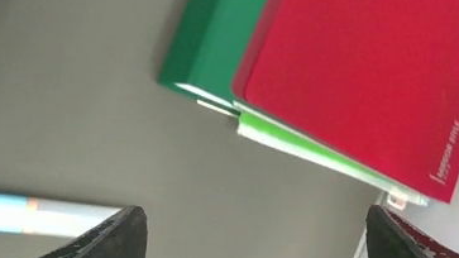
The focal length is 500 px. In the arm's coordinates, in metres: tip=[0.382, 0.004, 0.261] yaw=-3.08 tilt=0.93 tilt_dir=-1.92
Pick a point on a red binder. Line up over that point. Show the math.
Red binder: pixel (373, 52)
Spot straight below the gripper: (99, 161)
Gap right in the picture ≈ 0.193 m
Gap up in the picture ≈ 0.085 m
Picture right, in the arm's axes = (cos(yaw), sin(yaw)) = (cos(-3.08), sin(-3.08)) = (-0.998, -0.062)
Picture up, in the arm's axes = (-sin(yaw), cos(yaw)) = (0.062, -0.998)
Move = gap right * picture right + gap up * picture up = 0.193 * (-0.998, -0.062) + 0.085 * (0.062, -0.998) = (-0.187, -0.097) m
New position = tip + move = (0.382, 0.004) + (-0.187, -0.097) = (0.195, -0.093) m
Length of the move = sqrt((-0.187)^2 + (-0.097)^2) = 0.211 m
Lined up before the move (within 0.02 m)? 0.211 >= 0.02, so no
